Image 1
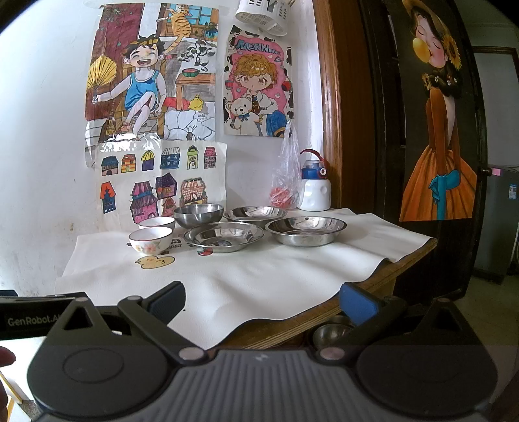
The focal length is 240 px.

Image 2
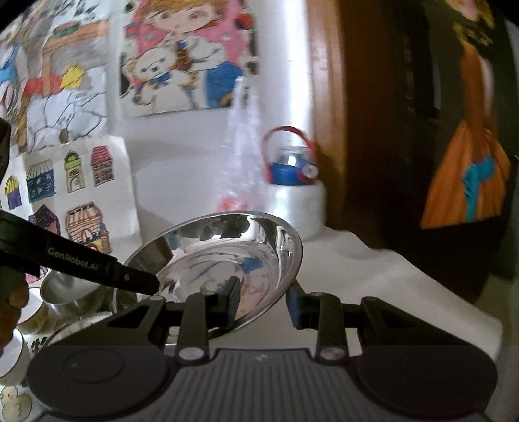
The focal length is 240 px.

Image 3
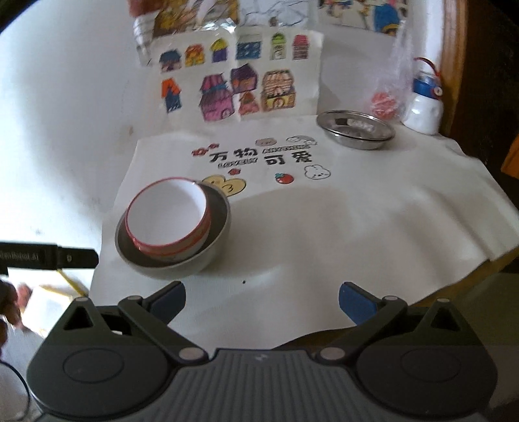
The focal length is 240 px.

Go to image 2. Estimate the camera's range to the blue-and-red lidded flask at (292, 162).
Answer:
The depth is 38.5 centimetres.
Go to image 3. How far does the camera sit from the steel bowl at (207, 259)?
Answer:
Roughly 21.1 centimetres.
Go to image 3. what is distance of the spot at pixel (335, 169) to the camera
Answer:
Looks like 36.5 centimetres.
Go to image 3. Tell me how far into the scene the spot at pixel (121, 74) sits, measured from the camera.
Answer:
The spot at pixel (121, 74) sits about 38.8 centimetres away.
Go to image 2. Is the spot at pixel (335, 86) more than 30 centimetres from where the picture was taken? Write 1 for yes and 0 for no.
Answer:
1
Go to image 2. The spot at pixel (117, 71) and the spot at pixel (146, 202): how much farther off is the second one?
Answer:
Depth difference is 11.2 centimetres.
